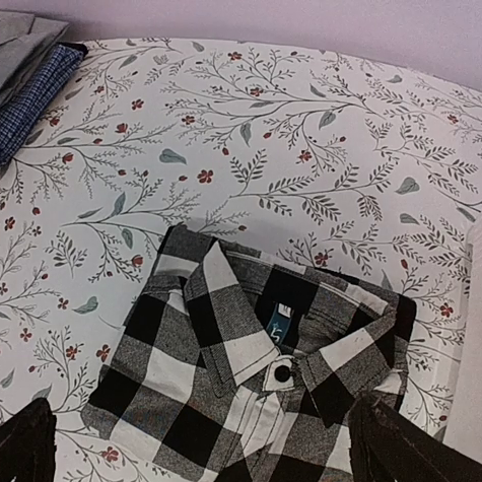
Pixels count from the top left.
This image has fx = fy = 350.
Which image half, right or left, should the arm drop a lid in so it shares a side with the shirt located at [3, 134]?
left
If the gripper swept sideways toward the black button located at [282, 372], which of its sides, right or left, would the gripper reach first, as seen from the camera?
left
Suppose a half-photo thumbnail must exclude the shirt located at [3, 134]. Which half, right or left, should it show?
right
